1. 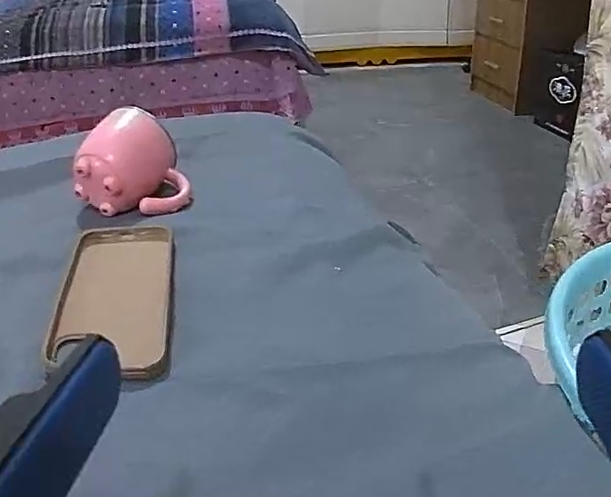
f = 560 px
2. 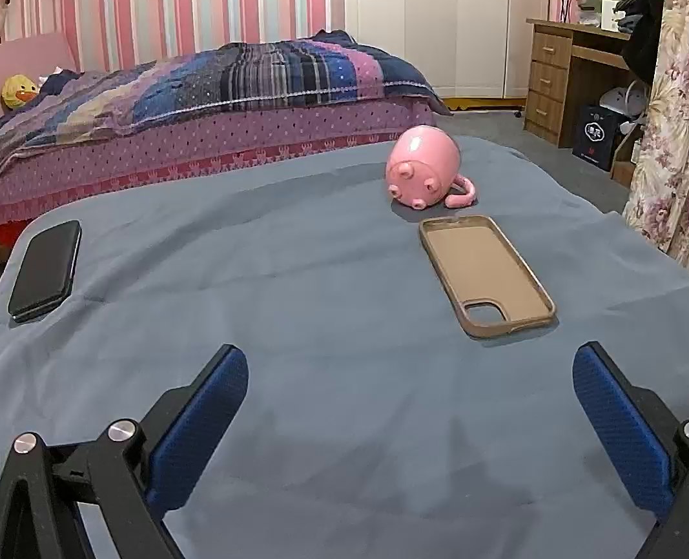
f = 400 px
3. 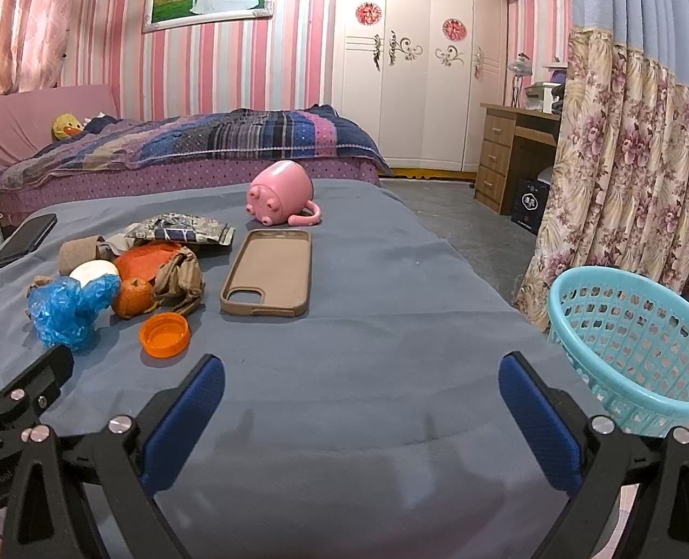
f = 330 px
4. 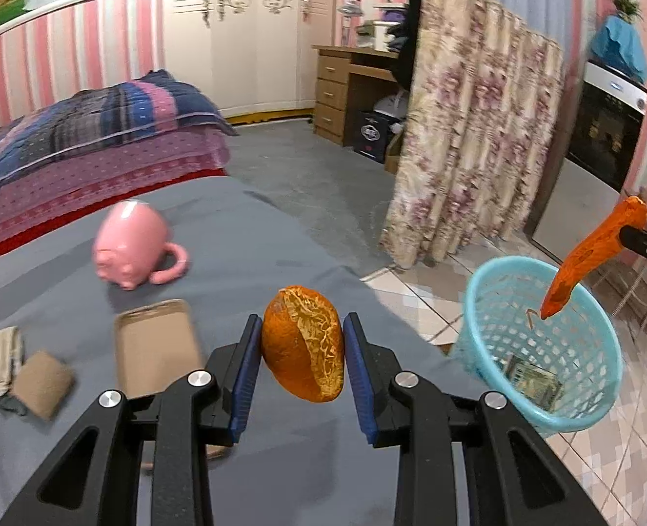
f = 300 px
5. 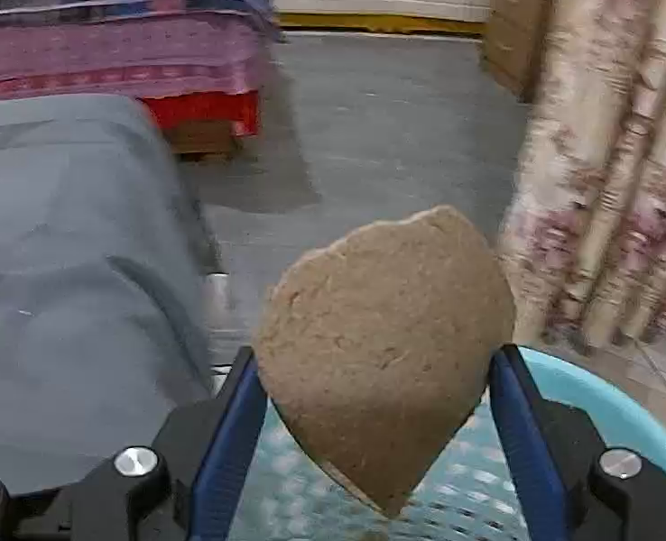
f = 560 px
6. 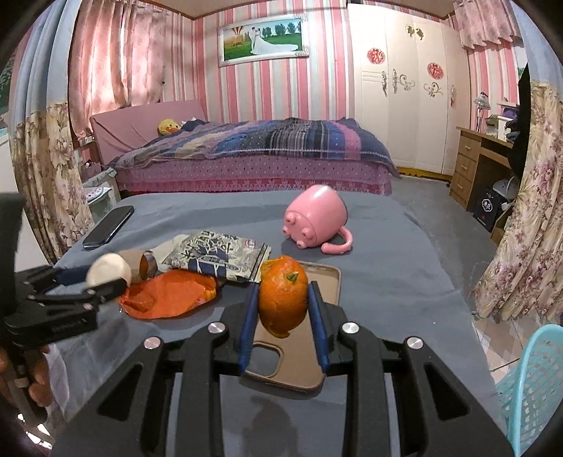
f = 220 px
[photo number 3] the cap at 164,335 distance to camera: 9.1 inches
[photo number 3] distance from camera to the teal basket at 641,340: 12.4 inches
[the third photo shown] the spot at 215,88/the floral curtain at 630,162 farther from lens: the spot at 215,88
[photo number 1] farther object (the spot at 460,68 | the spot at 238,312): the spot at 460,68
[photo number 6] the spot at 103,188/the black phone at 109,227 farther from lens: the spot at 103,188
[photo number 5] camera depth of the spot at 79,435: 9.6 inches
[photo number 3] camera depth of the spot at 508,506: 5.2 inches
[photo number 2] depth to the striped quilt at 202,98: 44.3 inches
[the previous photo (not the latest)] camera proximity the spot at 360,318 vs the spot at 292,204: the spot at 360,318
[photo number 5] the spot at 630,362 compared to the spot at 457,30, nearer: the spot at 630,362
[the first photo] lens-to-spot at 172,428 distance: 10.7 inches
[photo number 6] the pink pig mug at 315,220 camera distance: 11.0 inches
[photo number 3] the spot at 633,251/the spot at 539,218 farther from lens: the spot at 539,218
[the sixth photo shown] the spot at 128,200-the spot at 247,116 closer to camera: the spot at 128,200
